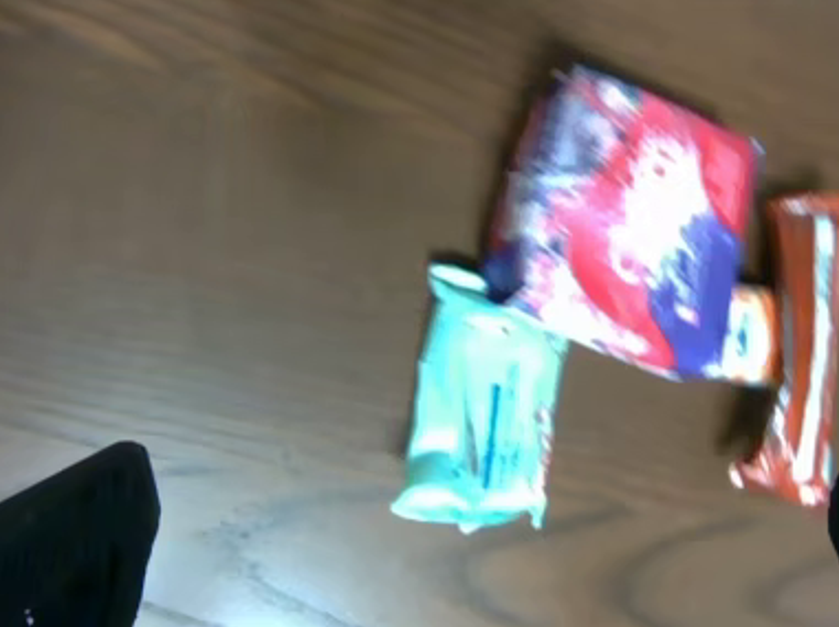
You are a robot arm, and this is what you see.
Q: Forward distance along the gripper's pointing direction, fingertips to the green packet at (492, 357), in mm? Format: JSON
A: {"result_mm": 215}
